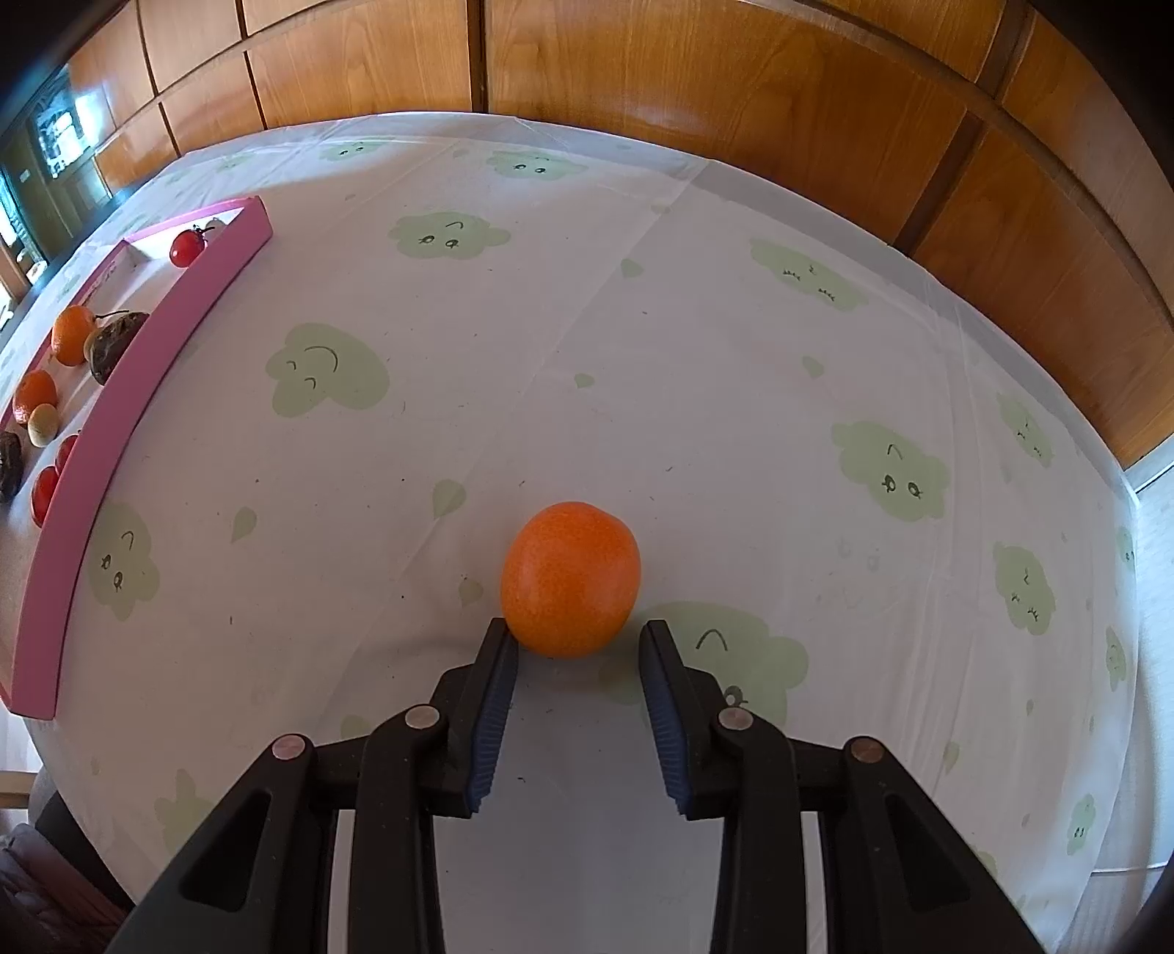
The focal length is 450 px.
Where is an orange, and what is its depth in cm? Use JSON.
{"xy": [572, 564], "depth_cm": 10.5}
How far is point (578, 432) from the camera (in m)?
0.15
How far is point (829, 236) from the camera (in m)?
0.22
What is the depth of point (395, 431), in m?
0.14
